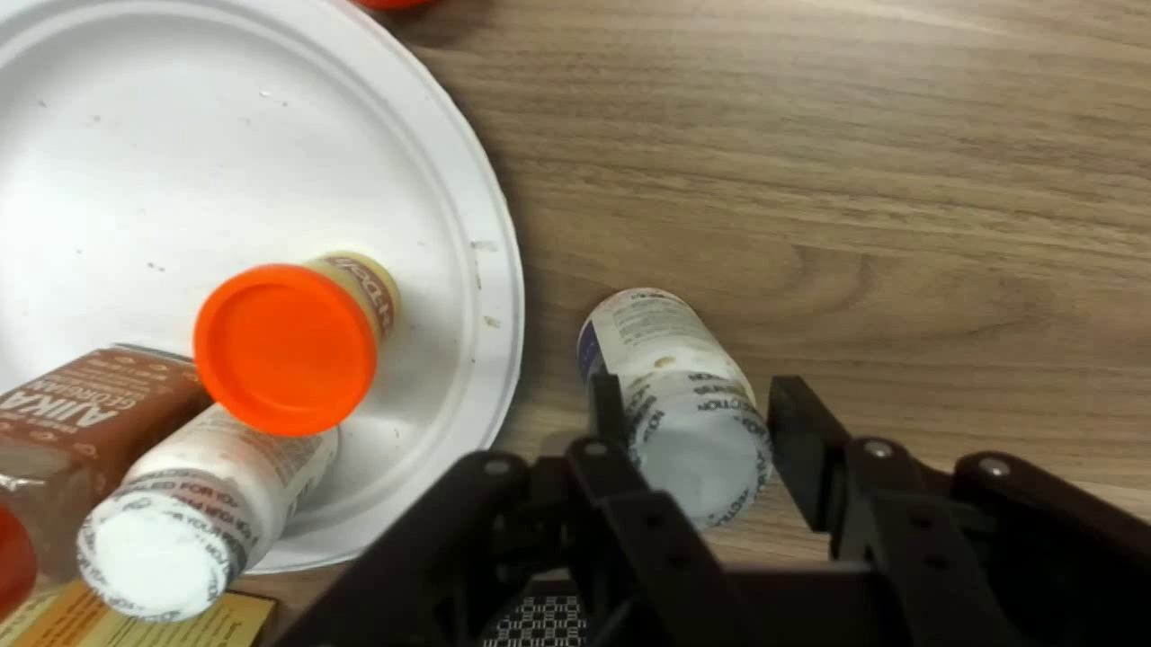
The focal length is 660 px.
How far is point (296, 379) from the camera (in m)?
0.189
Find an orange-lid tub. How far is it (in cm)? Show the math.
Location: (291, 346)
Opposite edges: (286, 264), (315, 435)
Size in pixels = sqrt((315 - 286)^2 + (435 - 264)^2) = 173 px
Real size: about 5.1 cm
Distance = focal length * real size / size in pixels = 660 * 5.1 / 173 = 19.5 cm
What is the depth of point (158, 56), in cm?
21.0
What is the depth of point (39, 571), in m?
0.162
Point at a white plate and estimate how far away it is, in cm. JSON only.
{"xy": [226, 163], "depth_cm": 22.5}
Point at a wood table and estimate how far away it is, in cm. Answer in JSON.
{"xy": [809, 181], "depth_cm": 22.7}
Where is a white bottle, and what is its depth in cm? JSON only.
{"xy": [671, 337], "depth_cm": 18.3}
